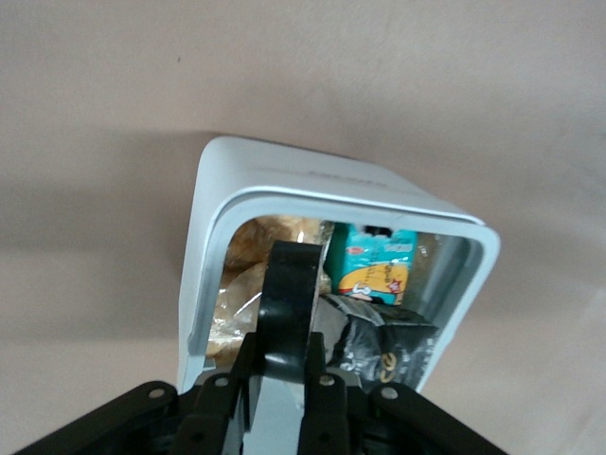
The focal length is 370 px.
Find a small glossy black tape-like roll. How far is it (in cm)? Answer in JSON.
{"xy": [287, 313], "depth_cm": 13.4}
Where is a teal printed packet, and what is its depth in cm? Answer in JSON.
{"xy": [373, 266], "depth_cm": 19.0}
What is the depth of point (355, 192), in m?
0.165
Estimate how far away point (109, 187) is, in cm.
23.2
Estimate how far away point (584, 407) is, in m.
0.619
